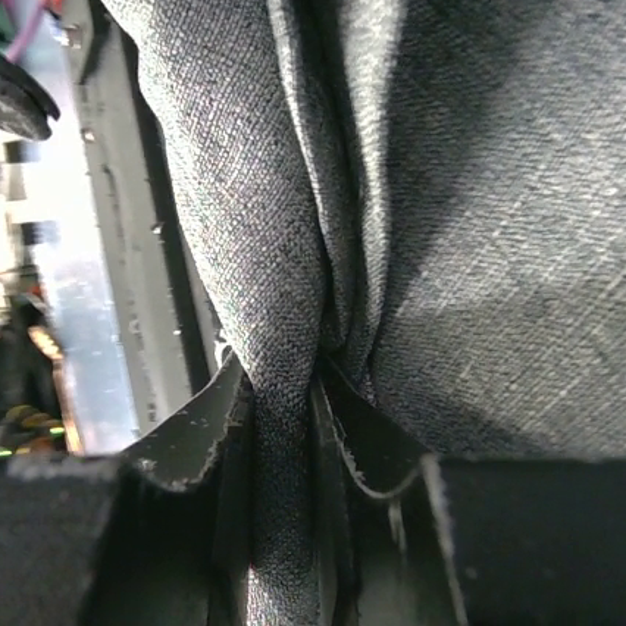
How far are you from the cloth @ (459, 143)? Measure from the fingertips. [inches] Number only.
2.8

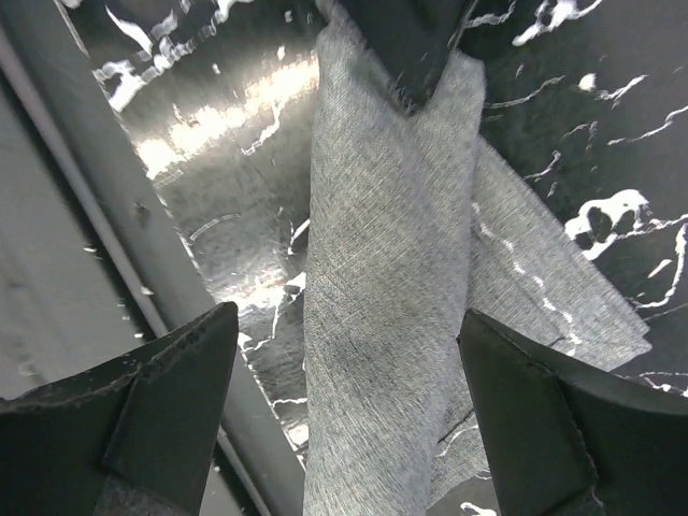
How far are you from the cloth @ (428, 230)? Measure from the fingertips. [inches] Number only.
2.0

